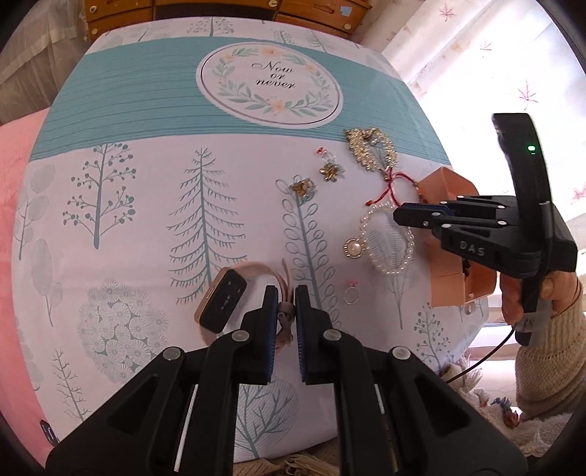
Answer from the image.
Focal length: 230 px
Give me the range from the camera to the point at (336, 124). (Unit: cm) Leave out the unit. 26.0
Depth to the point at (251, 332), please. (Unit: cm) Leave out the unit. 8.1
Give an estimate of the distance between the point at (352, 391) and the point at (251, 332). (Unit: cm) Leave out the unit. 4.5
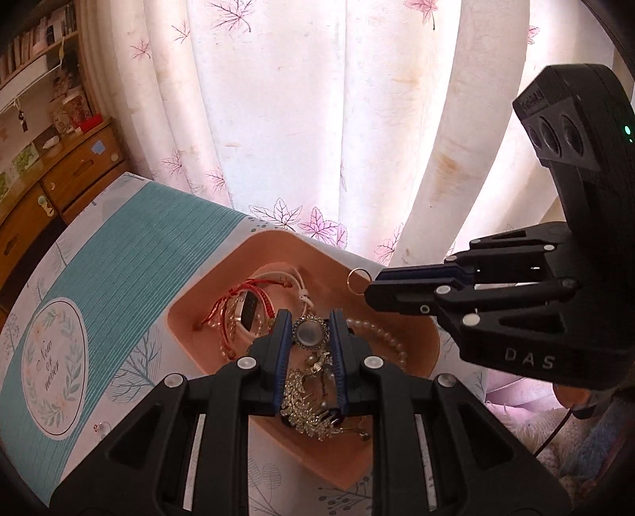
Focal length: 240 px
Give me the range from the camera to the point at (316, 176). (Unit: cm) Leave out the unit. 39.1
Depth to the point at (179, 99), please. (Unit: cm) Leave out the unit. 35.9
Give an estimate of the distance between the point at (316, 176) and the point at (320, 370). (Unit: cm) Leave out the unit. 30.7
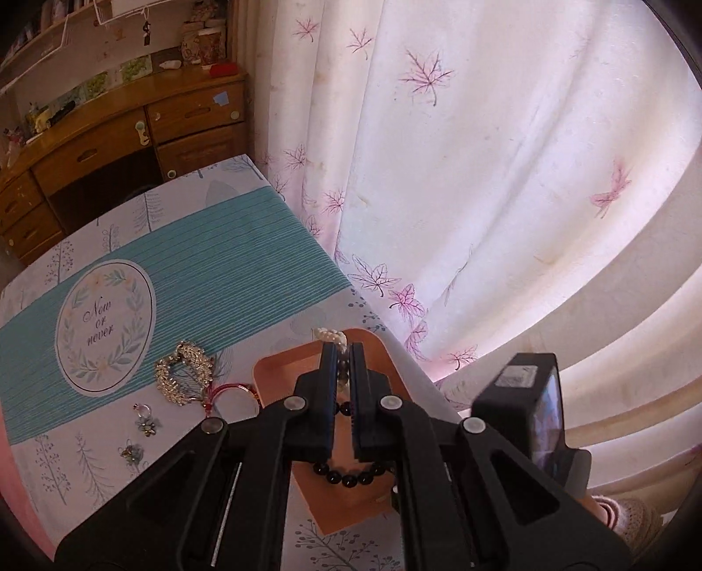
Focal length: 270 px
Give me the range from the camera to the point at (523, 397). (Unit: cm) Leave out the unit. 9.7
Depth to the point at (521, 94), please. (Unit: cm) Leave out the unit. 17.6
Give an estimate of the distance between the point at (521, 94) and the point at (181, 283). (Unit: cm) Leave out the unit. 45.1
